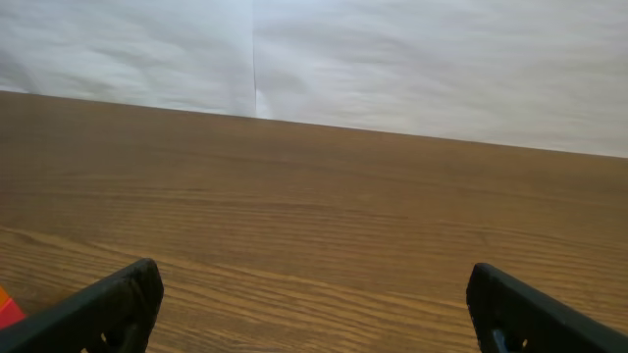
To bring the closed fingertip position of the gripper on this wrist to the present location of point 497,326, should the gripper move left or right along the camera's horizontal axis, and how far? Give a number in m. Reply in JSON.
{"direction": "right", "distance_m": 0.048}

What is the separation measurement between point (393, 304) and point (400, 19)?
440 mm

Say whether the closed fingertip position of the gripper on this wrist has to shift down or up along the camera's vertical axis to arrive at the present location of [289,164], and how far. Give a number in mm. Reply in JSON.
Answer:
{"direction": "up", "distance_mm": 55}

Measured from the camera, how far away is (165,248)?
34.5 cm

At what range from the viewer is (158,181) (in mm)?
452

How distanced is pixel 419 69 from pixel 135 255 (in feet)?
1.664

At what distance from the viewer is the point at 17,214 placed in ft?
1.249

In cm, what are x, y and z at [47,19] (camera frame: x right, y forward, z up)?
(-52.0, 62.6, 31.6)

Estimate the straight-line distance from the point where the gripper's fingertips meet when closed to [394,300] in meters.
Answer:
0.231

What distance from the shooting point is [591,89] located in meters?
0.523

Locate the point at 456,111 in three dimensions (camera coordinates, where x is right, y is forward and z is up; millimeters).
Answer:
(261, 580, 125)

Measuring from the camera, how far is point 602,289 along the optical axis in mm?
320

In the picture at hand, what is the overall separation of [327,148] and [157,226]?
0.297 meters

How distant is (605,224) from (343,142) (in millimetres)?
383

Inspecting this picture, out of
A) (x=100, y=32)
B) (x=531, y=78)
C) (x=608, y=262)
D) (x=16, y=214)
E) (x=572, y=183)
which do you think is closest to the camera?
(x=608, y=262)

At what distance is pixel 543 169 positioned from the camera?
20.75 inches

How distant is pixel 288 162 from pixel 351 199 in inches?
5.18

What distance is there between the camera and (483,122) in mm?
582

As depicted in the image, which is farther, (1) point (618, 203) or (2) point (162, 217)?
(1) point (618, 203)

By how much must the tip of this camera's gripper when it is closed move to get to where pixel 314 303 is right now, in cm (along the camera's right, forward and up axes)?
(0.1, 19.5, -8.3)

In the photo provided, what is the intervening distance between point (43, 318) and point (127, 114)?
688 millimetres

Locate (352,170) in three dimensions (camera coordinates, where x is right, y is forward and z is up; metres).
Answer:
(0.062, 0.500, 0.015)

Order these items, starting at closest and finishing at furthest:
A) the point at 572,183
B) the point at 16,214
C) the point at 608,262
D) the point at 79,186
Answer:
the point at 608,262 < the point at 16,214 < the point at 79,186 < the point at 572,183

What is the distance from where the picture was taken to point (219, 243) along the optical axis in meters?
0.354

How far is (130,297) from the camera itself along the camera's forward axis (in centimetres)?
8.4

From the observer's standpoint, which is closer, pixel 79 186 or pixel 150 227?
pixel 150 227

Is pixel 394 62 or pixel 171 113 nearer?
pixel 394 62
